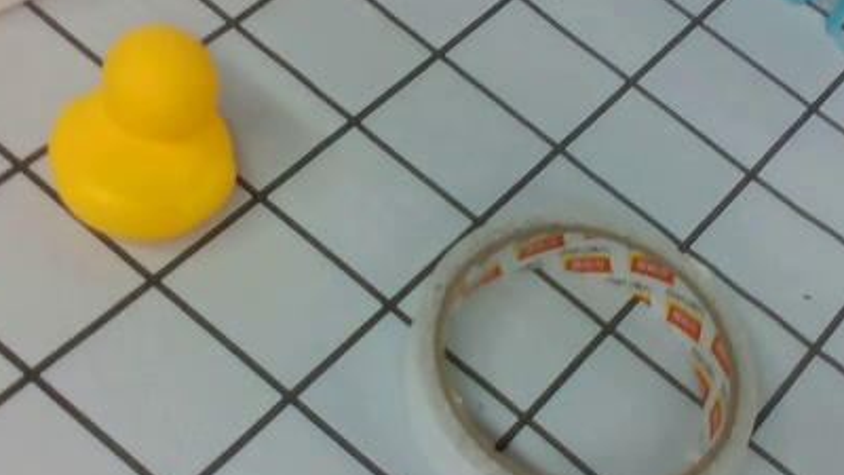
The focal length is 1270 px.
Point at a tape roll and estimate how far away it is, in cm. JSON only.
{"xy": [674, 288], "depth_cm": 35.6}
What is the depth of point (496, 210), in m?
0.371
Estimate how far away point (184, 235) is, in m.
0.343
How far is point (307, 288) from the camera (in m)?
0.344
